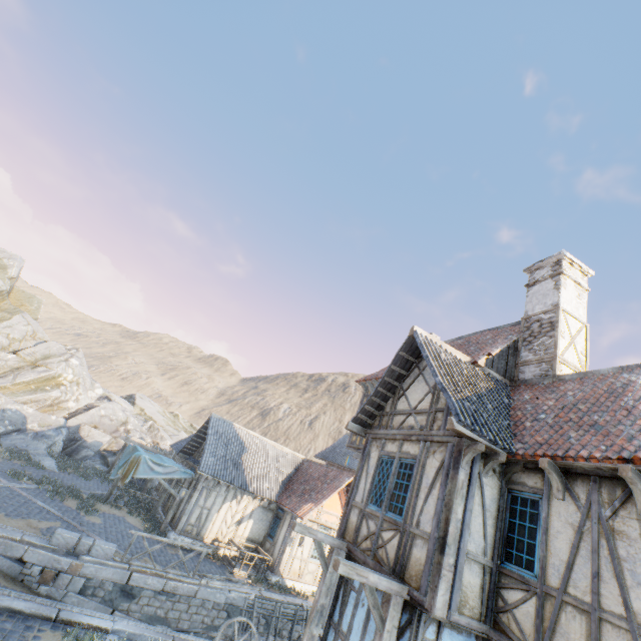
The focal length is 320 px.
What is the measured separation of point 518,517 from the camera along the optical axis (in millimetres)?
6070

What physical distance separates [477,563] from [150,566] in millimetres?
12329

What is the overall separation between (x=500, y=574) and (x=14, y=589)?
535 inches

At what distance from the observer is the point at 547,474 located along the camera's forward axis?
574 centimetres

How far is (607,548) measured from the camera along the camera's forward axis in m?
4.75

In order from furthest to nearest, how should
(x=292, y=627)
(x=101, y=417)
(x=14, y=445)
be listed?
(x=101, y=417) > (x=14, y=445) > (x=292, y=627)

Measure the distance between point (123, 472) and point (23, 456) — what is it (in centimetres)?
821

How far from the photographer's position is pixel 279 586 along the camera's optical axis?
16172 mm

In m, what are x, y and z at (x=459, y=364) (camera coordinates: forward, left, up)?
(9.31, -4.03, -1.27)

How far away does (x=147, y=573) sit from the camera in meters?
12.0

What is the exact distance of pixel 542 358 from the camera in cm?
965

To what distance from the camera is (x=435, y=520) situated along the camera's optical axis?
6.22 metres

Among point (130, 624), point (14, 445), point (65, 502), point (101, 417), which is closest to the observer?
point (130, 624)

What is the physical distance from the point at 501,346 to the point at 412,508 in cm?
594

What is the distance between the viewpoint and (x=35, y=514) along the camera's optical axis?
42.3 feet

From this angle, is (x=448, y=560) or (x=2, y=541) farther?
(x=2, y=541)

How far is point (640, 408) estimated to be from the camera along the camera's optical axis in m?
5.87

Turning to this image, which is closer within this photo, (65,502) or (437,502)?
(437,502)

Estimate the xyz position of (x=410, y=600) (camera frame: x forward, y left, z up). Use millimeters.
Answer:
(5918, -1655, -5169)

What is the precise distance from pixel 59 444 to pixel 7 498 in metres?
10.5

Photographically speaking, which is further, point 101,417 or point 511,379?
point 101,417

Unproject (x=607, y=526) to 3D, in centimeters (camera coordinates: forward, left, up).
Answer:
(485, -434, -311)

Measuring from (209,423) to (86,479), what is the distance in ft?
29.1
